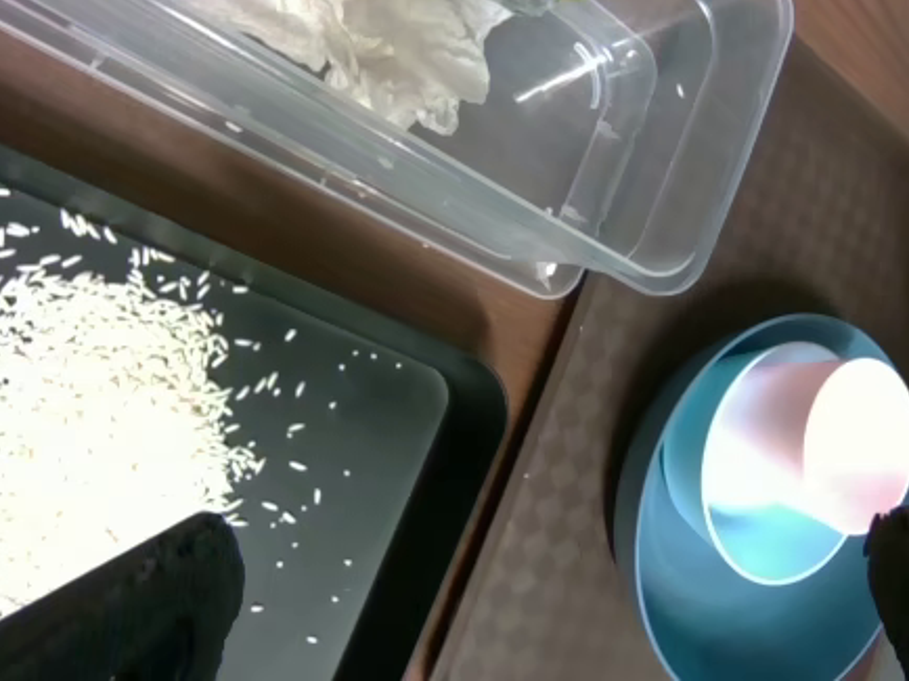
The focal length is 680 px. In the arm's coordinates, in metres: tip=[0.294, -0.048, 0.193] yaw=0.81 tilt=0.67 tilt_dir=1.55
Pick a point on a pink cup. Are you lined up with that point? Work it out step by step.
Pink cup: at (811, 438)
Going straight down, the gripper lands at: (290, 380)
Error right in the picture ≈ 0.188 m
Error up in the picture ≈ -0.025 m
Picture right, in the arm's axes = (cos(yaw), sin(yaw)) = (cos(0.81), sin(0.81)) = (0.689, 0.724)
Picture up, in the arm's axes = (-sin(yaw), cos(yaw)) = (-0.724, 0.689)
Move = error right × picture right + error up × picture up = 0.188 × (0.689, 0.724) + (-0.025) × (-0.724, 0.689) = (0.148, 0.119) m
Target = tip + move = (0.294, -0.048) + (0.148, 0.119) = (0.442, 0.071) m
Distance to move = √(0.148² + 0.119²) = 0.190 m
Lined up (within 0.02 m)? 0.190 ≥ 0.02, so no
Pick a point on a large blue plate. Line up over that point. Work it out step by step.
Large blue plate: at (734, 627)
Going straight down, the gripper lands at: (290, 380)
Error right in the picture ≈ 0.230 m
Error up in the picture ≈ -0.151 m
Picture right, in the arm's axes = (cos(yaw), sin(yaw)) = (cos(0.81), sin(0.81)) = (0.689, 0.724)
Picture up, in the arm's axes = (-sin(yaw), cos(yaw)) = (-0.724, 0.689)
Move = error right × picture right + error up × picture up = 0.230 × (0.689, 0.724) + (-0.151) × (-0.724, 0.689) = (0.268, 0.062) m
Target = tip + move = (0.294, -0.048) + (0.268, 0.062) = (0.562, 0.014) m
Distance to move = √(0.268² + 0.062²) = 0.275 m
Lined up already (within 0.02 m)? 0.275 ≥ 0.02, so no
